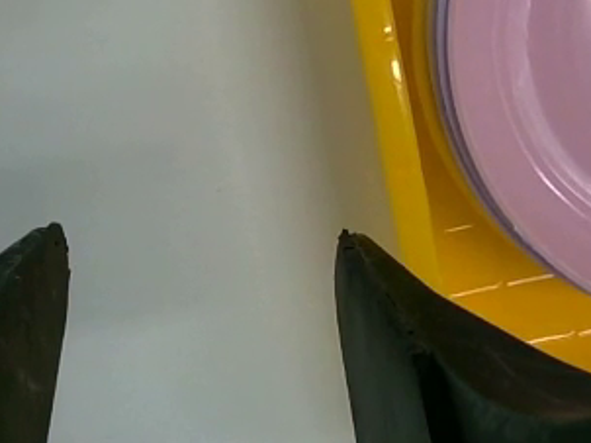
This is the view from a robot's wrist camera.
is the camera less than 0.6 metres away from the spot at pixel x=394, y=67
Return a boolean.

true

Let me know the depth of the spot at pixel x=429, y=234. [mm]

255 millimetres

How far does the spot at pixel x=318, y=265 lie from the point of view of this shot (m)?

0.318 metres

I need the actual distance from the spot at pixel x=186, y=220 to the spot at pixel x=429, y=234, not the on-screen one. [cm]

10.4 centimetres

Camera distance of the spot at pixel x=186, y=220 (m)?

0.311 metres

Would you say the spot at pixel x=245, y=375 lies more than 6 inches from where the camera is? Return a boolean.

true

